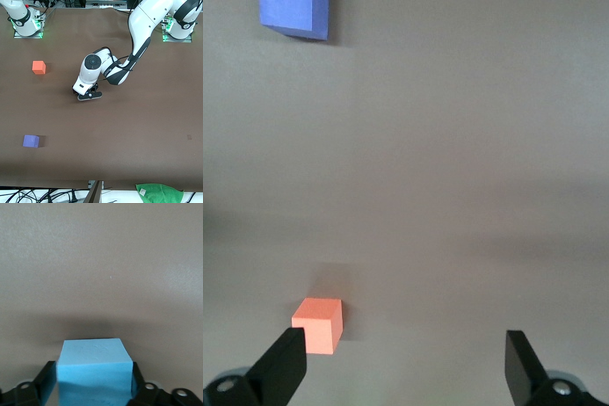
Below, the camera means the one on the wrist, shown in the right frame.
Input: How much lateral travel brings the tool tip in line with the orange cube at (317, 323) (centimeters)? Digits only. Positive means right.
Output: -15.8
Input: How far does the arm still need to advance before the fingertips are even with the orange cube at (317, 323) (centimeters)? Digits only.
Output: 33.7
